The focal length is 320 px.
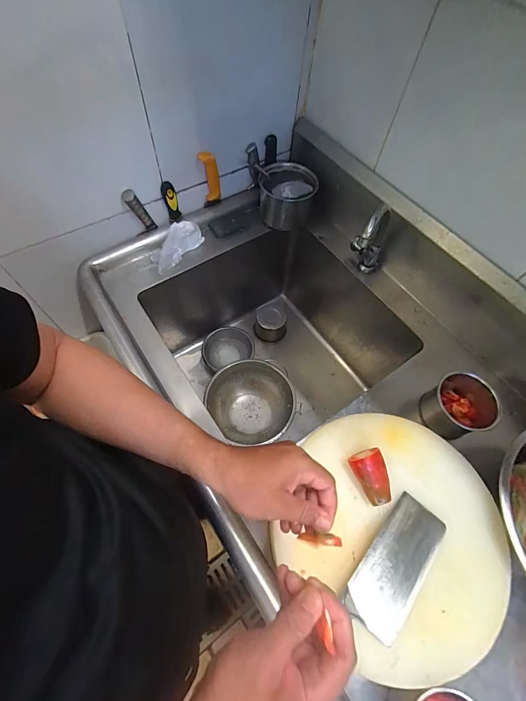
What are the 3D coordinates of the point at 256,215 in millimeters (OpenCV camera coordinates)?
(-19, -375, 901)

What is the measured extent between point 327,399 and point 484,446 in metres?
0.43

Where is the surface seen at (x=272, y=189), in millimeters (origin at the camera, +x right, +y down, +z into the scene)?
(24, -406, 818)

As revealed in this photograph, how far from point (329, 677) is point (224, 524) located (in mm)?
303

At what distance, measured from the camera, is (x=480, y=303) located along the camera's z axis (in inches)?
29.01

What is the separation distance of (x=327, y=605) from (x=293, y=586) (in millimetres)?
35

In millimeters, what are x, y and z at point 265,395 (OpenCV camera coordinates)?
(9, 140, 1014)

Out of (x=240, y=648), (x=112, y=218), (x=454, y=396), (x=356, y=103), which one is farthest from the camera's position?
(x=356, y=103)

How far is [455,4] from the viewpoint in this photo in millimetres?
513

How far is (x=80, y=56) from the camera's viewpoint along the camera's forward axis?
0.61 m

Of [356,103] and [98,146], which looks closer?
[98,146]

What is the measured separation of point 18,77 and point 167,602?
0.98 metres

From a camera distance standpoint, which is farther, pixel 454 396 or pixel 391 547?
pixel 454 396

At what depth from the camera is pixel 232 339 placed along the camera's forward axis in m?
1.06

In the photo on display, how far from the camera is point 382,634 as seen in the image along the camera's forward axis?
0.44 metres

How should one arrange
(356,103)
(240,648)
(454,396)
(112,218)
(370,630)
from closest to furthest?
(240,648), (370,630), (454,396), (112,218), (356,103)

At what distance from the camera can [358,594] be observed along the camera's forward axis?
45.4cm

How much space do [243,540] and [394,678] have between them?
25.6 centimetres

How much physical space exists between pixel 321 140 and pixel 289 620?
95.2 cm

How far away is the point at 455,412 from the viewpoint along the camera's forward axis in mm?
667

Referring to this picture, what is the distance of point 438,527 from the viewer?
20.19 inches

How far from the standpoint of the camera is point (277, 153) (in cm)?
91.6

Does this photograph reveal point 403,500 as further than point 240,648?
Yes
